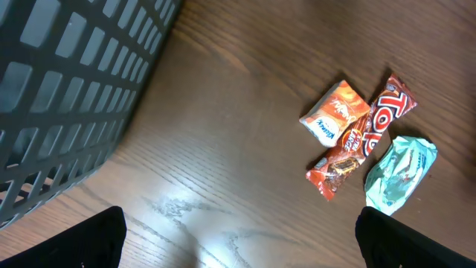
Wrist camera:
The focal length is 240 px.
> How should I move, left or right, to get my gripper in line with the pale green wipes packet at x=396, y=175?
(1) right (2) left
(1)
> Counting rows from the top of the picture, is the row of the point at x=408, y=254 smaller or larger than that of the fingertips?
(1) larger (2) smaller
(1)
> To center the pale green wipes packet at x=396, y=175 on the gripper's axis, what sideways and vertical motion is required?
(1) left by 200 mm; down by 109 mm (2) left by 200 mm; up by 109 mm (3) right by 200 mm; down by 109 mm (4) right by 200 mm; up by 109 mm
(3)
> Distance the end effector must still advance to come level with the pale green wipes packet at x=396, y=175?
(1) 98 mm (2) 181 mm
(2)
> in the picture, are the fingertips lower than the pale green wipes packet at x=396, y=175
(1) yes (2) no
(1)
